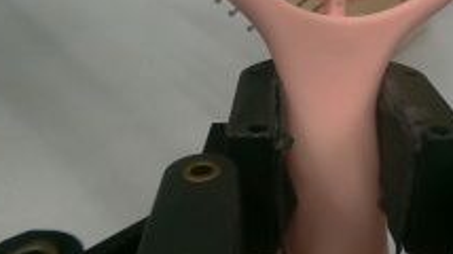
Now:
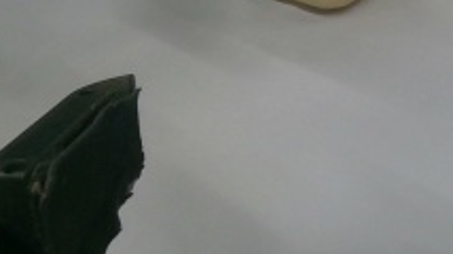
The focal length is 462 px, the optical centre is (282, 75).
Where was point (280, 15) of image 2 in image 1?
hidden
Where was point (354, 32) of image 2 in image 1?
hidden
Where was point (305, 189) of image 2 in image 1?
out of view
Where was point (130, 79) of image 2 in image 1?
on the gripper
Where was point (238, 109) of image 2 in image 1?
hidden
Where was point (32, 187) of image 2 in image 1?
on the gripper
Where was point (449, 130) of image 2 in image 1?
out of view
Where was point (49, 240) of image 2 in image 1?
on the gripper
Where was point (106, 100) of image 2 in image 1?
on the gripper
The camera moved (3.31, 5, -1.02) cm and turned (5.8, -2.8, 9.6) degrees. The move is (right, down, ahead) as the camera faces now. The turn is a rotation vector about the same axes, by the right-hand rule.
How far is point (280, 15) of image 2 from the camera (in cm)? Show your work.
In image 1: hidden, so can't triangulate
Depth by eye ≈ 28.7 cm
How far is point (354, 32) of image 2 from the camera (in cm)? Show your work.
In image 1: hidden, so can't triangulate
Depth by eye ≈ 27.0 cm
